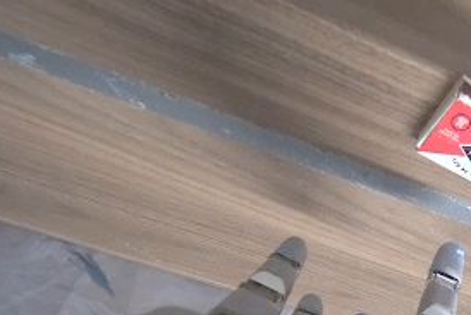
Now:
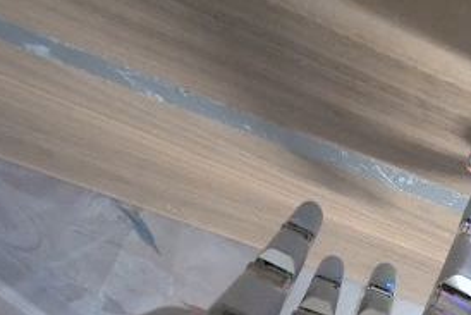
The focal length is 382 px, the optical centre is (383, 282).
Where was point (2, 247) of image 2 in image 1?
out of view
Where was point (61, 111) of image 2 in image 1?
[30, 131]
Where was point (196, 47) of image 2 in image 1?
[188, 45]
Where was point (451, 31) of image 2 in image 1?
[414, 16]
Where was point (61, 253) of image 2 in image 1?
[0, 298]
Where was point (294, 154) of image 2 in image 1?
[270, 158]
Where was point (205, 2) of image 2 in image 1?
out of view
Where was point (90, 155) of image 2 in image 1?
[50, 186]
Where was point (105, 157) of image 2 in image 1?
[67, 186]
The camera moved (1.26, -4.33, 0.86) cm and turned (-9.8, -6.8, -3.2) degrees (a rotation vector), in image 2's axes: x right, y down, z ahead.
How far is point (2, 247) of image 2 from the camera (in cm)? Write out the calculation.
Match in image 1: out of view, so can't triangulate
Depth by eye ≈ 38.3 cm
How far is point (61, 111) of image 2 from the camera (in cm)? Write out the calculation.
Match in image 1: (30, 131)
Lens distortion: small, but non-square pixels can throw off triangulation
Depth by eye ≈ 23.8 cm
